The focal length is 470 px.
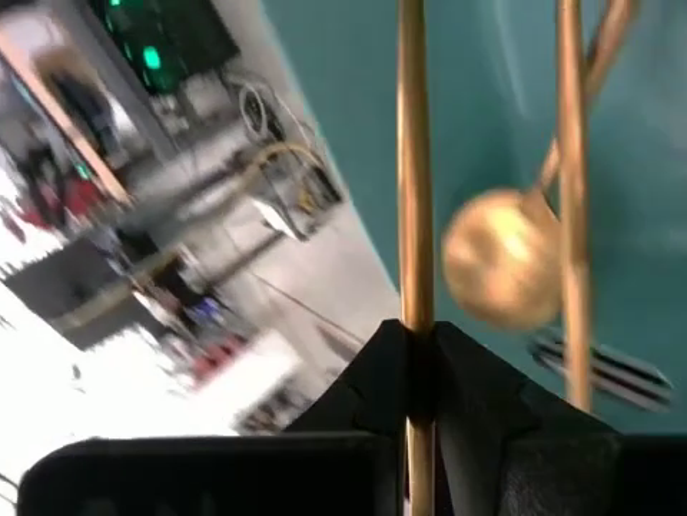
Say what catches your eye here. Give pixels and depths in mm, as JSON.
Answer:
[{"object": "thin gold stick", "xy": [412, 171], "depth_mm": 95}]

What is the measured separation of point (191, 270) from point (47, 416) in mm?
2091

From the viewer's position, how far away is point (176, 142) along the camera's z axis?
2.507 meters

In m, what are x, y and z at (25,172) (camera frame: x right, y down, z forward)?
(-1.803, -0.483, 2.756)

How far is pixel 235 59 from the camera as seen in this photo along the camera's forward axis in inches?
92.49

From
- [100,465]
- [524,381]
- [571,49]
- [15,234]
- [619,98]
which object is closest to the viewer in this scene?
[100,465]

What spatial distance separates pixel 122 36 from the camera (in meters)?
2.078

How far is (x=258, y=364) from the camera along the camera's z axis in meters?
4.786

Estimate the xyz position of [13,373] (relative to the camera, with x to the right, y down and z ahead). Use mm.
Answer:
(-2531, 889, 3721)

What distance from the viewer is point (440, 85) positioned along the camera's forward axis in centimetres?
16.3

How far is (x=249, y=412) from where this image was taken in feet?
15.858

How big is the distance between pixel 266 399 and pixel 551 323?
500.3 cm

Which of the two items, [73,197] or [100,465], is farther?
[73,197]

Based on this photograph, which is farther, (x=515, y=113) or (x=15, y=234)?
(x=15, y=234)

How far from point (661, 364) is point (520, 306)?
0.149 feet

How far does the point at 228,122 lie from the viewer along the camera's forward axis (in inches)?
104.08

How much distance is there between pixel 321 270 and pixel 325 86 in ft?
10.851

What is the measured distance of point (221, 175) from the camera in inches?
113.69
